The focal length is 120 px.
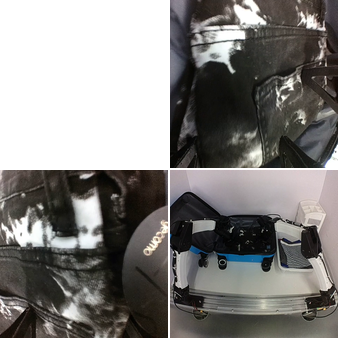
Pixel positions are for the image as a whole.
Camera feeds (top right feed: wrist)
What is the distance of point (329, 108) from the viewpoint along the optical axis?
24.4 centimetres

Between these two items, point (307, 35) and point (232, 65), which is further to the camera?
point (307, 35)

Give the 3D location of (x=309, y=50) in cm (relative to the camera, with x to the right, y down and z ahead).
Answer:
(7.3, -4.3, 14.2)

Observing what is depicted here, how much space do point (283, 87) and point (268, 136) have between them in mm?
51

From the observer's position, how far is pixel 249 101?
8.1 centimetres

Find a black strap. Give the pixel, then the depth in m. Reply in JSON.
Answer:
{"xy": [183, 108], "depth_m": 0.070}

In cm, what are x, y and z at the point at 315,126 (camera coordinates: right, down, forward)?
(14.1, 9.7, 23.7)

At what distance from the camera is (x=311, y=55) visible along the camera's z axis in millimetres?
148

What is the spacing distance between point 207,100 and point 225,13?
1.98 inches

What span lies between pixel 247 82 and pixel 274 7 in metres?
0.067

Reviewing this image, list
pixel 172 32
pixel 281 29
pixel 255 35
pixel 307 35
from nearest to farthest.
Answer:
pixel 172 32
pixel 255 35
pixel 281 29
pixel 307 35

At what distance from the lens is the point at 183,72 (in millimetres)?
65

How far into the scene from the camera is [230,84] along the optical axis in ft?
0.225

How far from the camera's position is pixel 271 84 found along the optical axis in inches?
4.04

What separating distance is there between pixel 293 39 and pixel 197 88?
105mm

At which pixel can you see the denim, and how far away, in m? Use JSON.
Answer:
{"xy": [238, 105], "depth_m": 0.075}

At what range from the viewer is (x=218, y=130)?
7.3cm

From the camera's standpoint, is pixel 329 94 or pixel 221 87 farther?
pixel 329 94

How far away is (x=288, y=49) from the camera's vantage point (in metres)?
0.114
